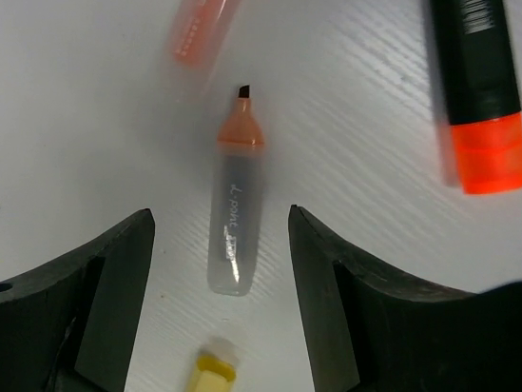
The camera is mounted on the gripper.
Along the gripper's pointing direction, the short orange cap at [491, 147] lies ahead of the fingertips by 0.8 inches.
To grasp the short orange cap at [491, 147], the jaws have to slide right.
The gap from the gripper tips to the yellow cap at [214, 375] is around 4.1 inches.
